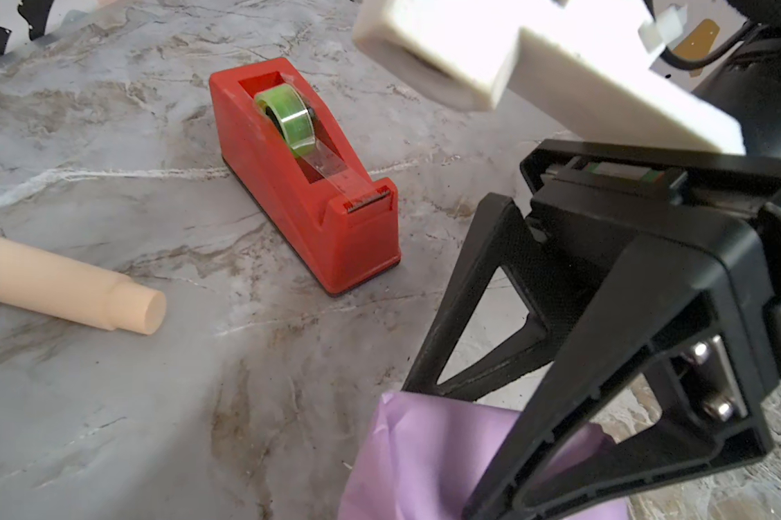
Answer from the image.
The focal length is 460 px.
the red tape dispenser located at (x=286, y=145) - width ... 0.074m.
